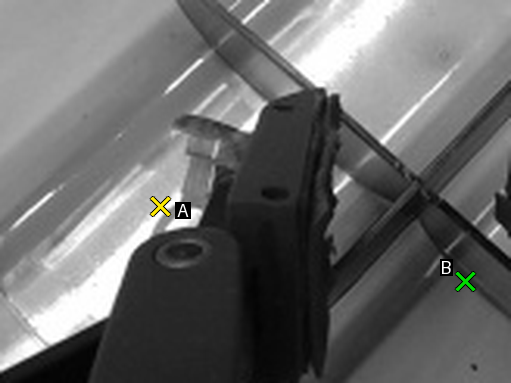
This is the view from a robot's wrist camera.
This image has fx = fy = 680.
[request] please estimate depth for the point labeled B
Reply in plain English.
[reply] That's 116 mm.
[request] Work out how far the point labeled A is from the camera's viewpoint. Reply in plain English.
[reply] About 131 mm.
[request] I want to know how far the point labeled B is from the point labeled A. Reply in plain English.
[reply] 58 mm
